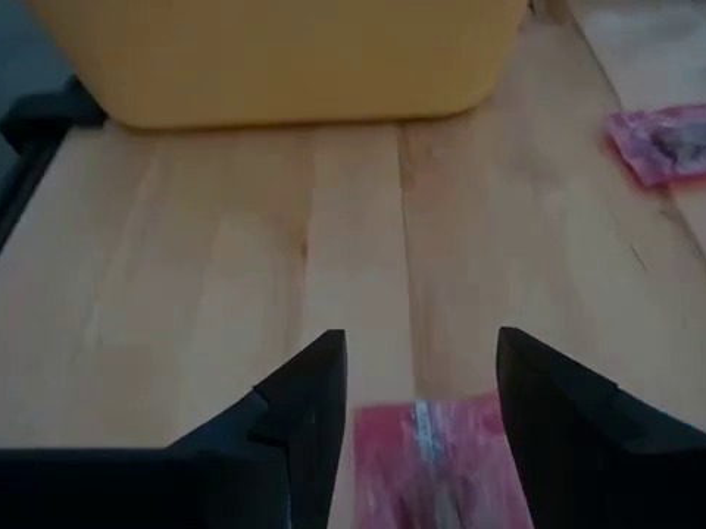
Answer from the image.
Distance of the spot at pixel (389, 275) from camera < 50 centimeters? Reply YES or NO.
YES
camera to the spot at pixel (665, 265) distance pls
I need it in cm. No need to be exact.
21 centimeters
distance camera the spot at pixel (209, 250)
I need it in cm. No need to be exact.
23 centimeters
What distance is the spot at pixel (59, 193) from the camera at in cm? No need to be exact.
26 centimeters
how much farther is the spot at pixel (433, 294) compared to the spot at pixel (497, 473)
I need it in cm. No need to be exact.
5 centimeters
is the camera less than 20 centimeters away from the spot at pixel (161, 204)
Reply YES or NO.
NO
